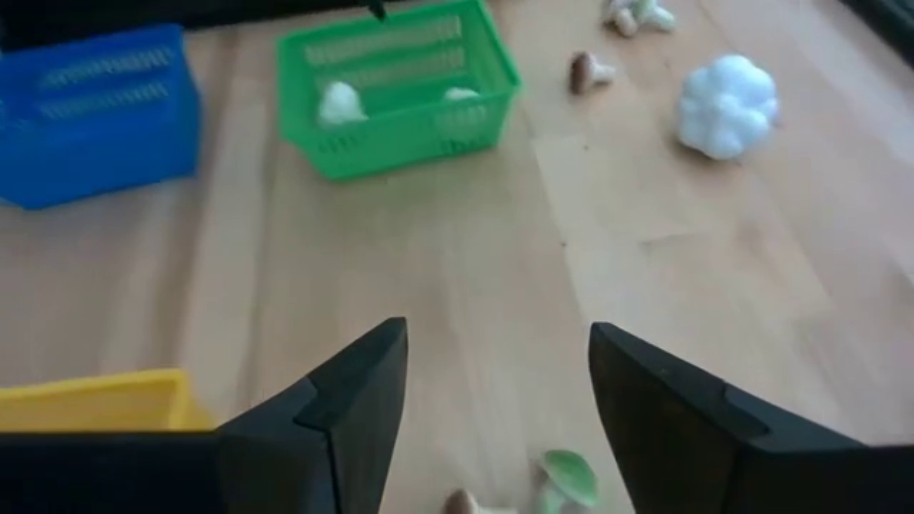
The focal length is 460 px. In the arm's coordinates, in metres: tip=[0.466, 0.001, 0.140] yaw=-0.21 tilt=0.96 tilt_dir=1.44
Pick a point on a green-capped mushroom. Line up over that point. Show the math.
Green-capped mushroom: pixel (569, 486)
Where the gripper would land: (512, 459)
Offset right in the picture ~ 0.024 m
Offset up in the picture ~ -0.015 m
Picture right, in the arm's axes = (cos(yaw), sin(yaw)) = (cos(-0.21), sin(-0.21)) = (0.978, -0.208)
Picture up, in the arm's axes = (-sin(yaw), cos(yaw)) = (0.208, 0.978)
Move = offset right * picture right + offset up * picture up = 0.024 * (0.978, -0.208) + (-0.015) * (0.208, 0.978) = (0.020, -0.020) m
Goal = tip + move = (0.466, 0.001) + (0.020, -0.020) = (0.486, -0.019) m
Length of the move = sqrt(0.020**2 + (-0.020)**2) = 0.028 m
Lined up before the move (within 0.02 m)? 0.028 >= 0.02, so no
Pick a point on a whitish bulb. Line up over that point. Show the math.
Whitish bulb: pixel (340, 104)
Where the gripper would land: (512, 459)
Offset right in the picture ~ -0.106 m
Offset up in the picture ~ 0.225 m
Picture right, in the arm's axes = (cos(yaw), sin(yaw)) = (cos(-0.21), sin(-0.21)) = (0.978, -0.208)
Picture up, in the arm's axes = (-sin(yaw), cos(yaw)) = (0.208, 0.978)
Move = offset right * picture right + offset up * picture up = -0.106 * (0.978, -0.208) + 0.225 * (0.208, 0.978) = (-0.057, 0.242) m
Goal = tip + move = (0.466, 0.001) + (-0.057, 0.242) = (0.409, 0.243) m
Length of the move = sqrt((-0.057)**2 + 0.242**2) = 0.249 m
Lined up before the move (within 0.02 m)? 0.249 >= 0.02, so no
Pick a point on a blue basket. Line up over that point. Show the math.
Blue basket: pixel (100, 97)
Where the gripper would land: (512, 459)
Offset right in the picture ~ -0.316 m
Offset up in the picture ~ 0.269 m
Picture right, in the arm's axes = (cos(yaw), sin(yaw)) = (cos(-0.21), sin(-0.21)) = (0.978, -0.208)
Picture up, in the arm's axes = (-sin(yaw), cos(yaw)) = (0.208, 0.978)
Move = offset right * picture right + offset up * picture up = -0.316 * (0.978, -0.208) + 0.269 * (0.208, 0.978) = (-0.253, 0.329) m
Goal = tip + move = (0.466, 0.001) + (-0.253, 0.329) = (0.213, 0.330) m
Length of the move = sqrt((-0.253)**2 + 0.329**2) = 0.415 m
Lined up before the move (within 0.02 m)? 0.415 >= 0.02, so no
